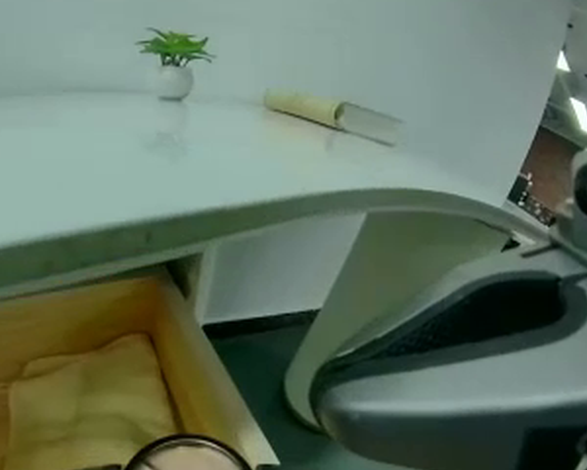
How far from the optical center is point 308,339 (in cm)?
88.4

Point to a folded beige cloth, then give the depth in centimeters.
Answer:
[75, 390], 18.1 centimeters

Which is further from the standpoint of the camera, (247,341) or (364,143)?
(247,341)

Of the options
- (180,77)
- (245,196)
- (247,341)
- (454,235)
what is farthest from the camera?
(247,341)

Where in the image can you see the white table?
(51, 187)

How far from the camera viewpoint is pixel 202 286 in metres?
0.234

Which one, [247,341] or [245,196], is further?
[247,341]

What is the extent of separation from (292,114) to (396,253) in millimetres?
339

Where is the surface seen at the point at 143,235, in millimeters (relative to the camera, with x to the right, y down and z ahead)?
(-28, -1, 52)

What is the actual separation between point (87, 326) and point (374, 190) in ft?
0.797

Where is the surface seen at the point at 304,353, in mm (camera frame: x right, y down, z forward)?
(47, 356, 881)

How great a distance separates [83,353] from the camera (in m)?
0.210

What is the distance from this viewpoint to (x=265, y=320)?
46.19 inches

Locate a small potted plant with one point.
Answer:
[173, 53]

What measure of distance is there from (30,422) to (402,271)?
67.0 centimetres

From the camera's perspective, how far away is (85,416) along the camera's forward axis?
0.167m

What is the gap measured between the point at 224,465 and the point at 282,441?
86.9cm

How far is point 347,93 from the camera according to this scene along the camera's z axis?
0.822 m

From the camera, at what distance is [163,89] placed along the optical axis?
371mm

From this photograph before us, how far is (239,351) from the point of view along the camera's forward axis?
41.28 inches
